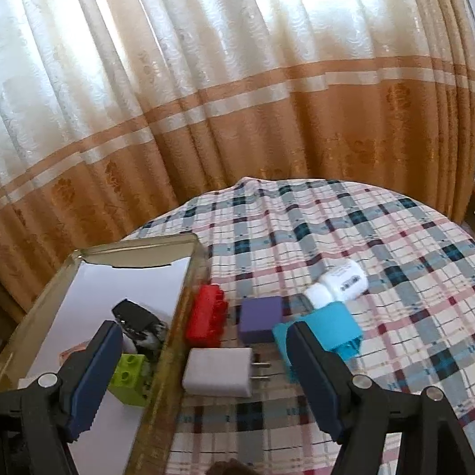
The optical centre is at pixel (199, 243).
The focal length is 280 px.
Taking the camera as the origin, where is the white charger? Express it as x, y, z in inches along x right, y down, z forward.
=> 0.3, 3.7, 8.0
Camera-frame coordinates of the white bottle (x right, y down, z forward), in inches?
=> 4.8, 1.0, 8.3
